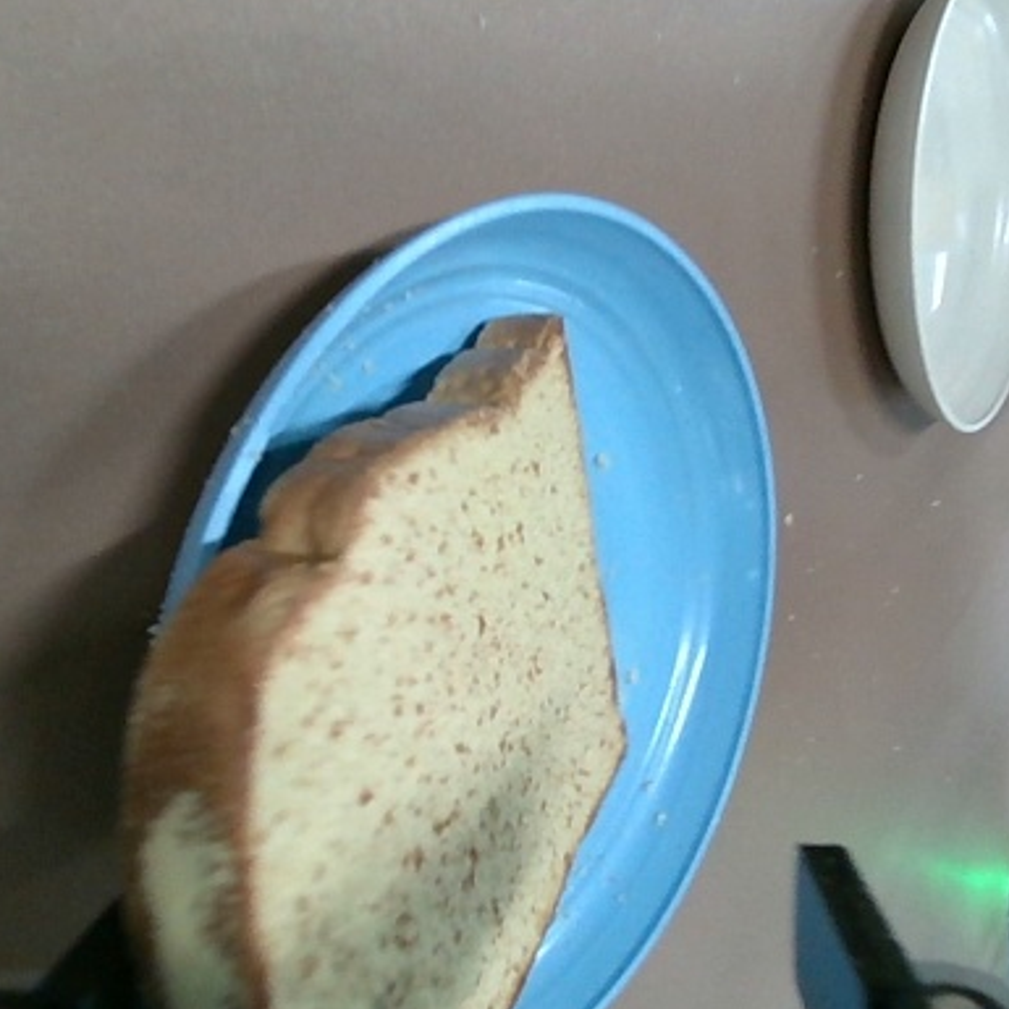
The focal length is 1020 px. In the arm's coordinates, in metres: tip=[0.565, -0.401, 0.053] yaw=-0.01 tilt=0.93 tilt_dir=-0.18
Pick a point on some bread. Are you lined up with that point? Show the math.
Bread: pixel (394, 761)
Spot straight below the gripper: (464, 849)
Offset right in the picture: about -0.015 m
Offset up in the picture: about 0.023 m
Picture right, in the arm's axes = (cos(yaw), sin(yaw)) = (cos(-0.01), sin(-0.01)) = (1.000, -0.010)
Picture up, in the arm's axes = (-sin(yaw), cos(yaw)) = (0.010, 1.000)
Move = offset right * picture right + offset up * picture up = -0.015 * (1.000, -0.010) + 0.023 * (0.010, 1.000) = (-0.015, 0.023) m
New position = tip + move = (0.565, -0.401) + (-0.015, 0.023) = (0.550, -0.378) m
Length of the move = sqrt((-0.015)^2 + 0.023^2) = 0.027 m
Lined up (within 0.02 m)? 0.027 >= 0.02, so no
